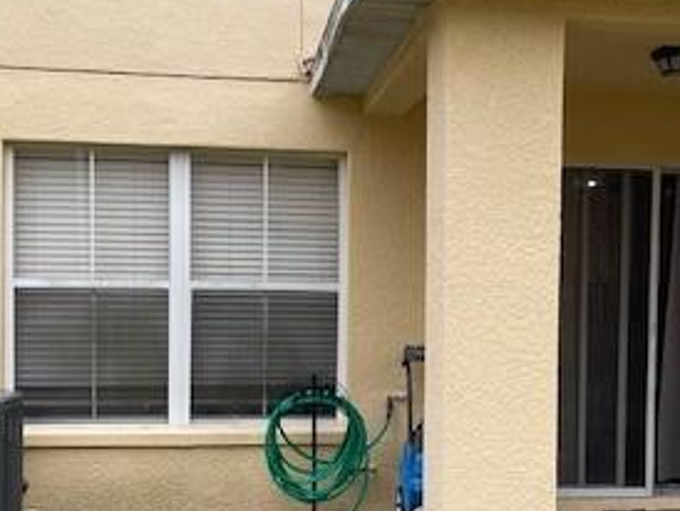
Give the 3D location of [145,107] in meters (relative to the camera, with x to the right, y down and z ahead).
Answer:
(-1.16, -0.89, 8.00)

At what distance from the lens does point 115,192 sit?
8.12m

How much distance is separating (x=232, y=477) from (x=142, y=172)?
1967mm

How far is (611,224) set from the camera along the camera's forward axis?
861 centimetres

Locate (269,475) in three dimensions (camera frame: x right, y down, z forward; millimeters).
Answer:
(-437, 1372, 8038)

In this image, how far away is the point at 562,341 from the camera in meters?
8.58

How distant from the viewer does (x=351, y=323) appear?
813 centimetres

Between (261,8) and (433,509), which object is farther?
(261,8)

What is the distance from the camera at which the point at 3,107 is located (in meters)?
7.96

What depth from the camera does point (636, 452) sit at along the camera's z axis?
27.9 feet

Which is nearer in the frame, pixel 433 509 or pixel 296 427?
pixel 433 509

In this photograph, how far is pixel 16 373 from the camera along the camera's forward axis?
814 centimetres

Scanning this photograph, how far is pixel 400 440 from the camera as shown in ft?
26.8

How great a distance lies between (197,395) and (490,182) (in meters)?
3.67

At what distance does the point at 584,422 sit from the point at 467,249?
3.94 meters

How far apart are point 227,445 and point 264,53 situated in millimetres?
2428

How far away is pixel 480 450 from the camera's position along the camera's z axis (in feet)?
16.4

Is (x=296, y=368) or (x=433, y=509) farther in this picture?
(x=296, y=368)

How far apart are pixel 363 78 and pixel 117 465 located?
9.19 feet

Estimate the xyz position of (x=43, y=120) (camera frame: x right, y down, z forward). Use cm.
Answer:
(-175, -80, 797)

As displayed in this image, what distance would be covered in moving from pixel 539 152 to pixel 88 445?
404cm
